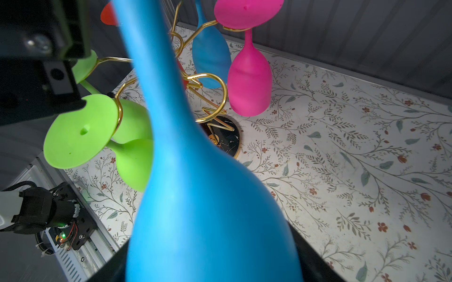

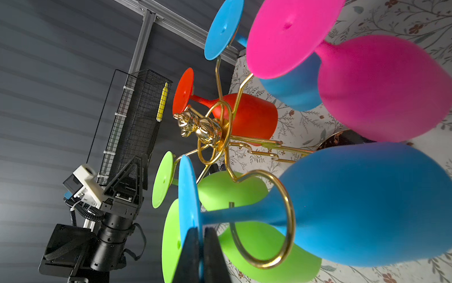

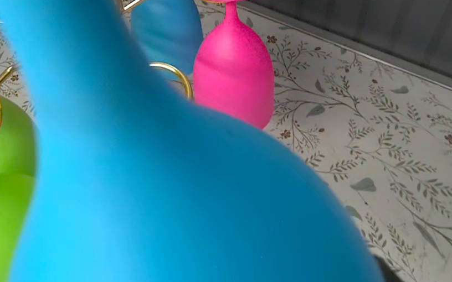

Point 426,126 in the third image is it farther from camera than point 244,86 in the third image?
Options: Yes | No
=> Yes
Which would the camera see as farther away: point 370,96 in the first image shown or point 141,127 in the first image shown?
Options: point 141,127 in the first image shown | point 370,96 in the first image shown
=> point 370,96 in the first image shown
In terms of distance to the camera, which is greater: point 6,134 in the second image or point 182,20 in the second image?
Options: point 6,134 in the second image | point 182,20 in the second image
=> point 182,20 in the second image
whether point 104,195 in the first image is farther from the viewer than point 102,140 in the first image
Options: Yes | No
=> Yes
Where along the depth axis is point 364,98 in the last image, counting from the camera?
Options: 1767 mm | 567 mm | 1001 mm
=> 567 mm
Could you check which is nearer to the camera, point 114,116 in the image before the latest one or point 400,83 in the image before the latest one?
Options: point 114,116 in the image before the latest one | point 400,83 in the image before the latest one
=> point 400,83 in the image before the latest one
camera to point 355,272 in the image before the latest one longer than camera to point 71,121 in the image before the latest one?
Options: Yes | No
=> No
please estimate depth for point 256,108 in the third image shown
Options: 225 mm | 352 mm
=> 352 mm
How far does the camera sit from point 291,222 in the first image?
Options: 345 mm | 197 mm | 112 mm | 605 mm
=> 345 mm
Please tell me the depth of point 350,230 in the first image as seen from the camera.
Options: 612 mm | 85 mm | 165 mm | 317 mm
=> 317 mm
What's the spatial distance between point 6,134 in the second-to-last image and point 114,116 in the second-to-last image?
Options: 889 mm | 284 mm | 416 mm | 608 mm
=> 284 mm
